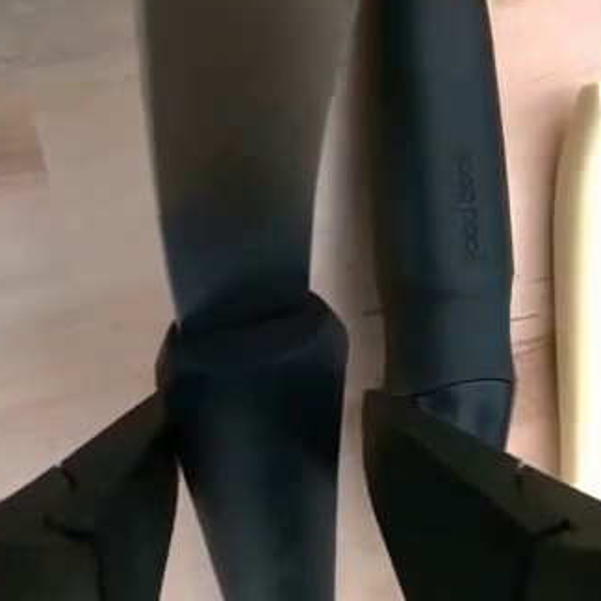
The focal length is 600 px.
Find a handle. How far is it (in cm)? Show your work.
Location: (442, 210)
Edge pixels: (375, 213), (506, 211)
Size in pixels = √((506 - 375)² + (213 - 211)²) = 131 px
Actual size ≈ 2.7 cm
Distance = focal length · actual size / size in pixels = 600 · 2.7 / 131 = 12.4 cm
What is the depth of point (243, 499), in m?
0.10
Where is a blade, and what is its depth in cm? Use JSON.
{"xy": [240, 234], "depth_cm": 8.7}
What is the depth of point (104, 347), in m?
0.14
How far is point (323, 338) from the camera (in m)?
0.09
